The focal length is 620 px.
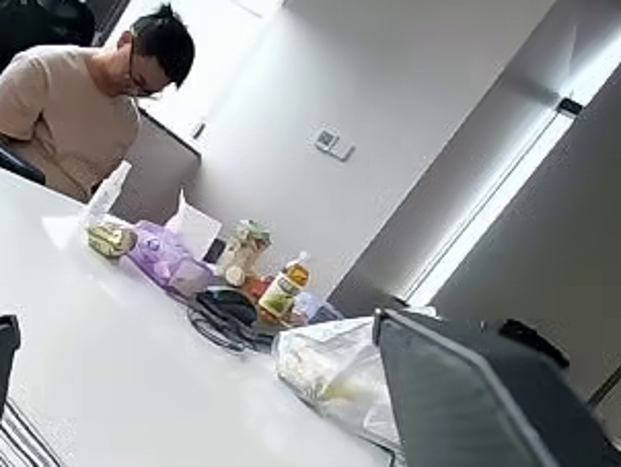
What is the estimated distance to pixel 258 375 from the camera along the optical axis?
0.842 meters

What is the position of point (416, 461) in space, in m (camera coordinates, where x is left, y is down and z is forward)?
(-0.015, 0.033, 0.092)

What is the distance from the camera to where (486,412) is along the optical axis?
0.074m

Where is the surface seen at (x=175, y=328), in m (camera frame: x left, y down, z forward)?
(0.171, 0.121, 0.776)

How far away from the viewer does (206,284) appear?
3.274 feet

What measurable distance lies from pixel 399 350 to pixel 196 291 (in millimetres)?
905

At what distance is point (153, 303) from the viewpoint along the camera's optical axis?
80.8 centimetres

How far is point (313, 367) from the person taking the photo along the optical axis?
3.008 ft

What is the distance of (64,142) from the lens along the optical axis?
166.2 centimetres

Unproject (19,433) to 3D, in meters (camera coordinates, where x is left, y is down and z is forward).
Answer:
(0.168, 0.116, 0.333)

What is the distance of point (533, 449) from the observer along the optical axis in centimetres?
6.6

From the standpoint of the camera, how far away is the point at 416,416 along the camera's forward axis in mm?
92

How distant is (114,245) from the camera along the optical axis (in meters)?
0.859
